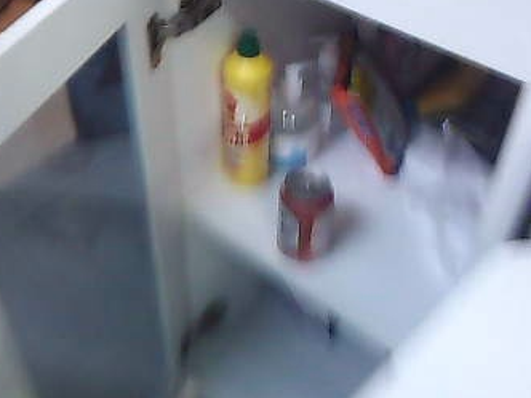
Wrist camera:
gripper aperture needed for the can located at <306, 191> (centimeters)? Answer in JSON. -> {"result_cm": 6.2}
gripper aperture needed for the yellow bottle located at <247, 77> (centimeters)? Answer in JSON. -> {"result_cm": 5.8}
Judging from the image, how far is the yellow bottle located at <247, 77> from the can located at <306, 191> (centimeters)? Answer in JSON. -> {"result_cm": 15.5}
From end to end, how long is the can located at <306, 191> (centimeters)? Answer in JSON. -> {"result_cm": 11.4}
